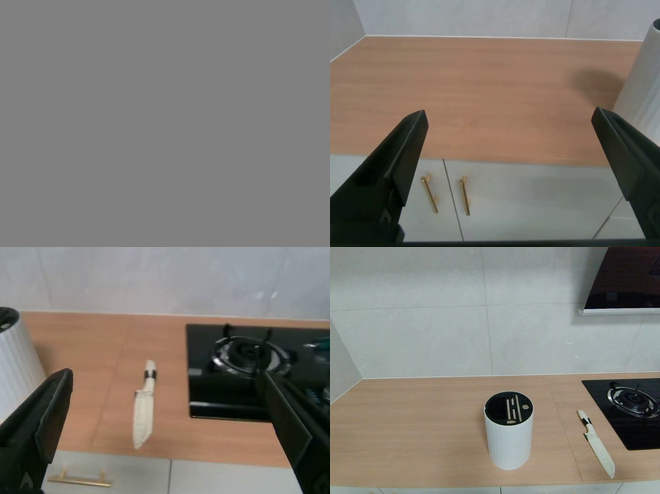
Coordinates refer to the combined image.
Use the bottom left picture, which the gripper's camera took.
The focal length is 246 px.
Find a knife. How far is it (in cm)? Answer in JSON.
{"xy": [144, 406], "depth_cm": 54.1}
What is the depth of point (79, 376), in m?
0.63
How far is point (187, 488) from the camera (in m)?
0.43
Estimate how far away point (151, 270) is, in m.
0.81
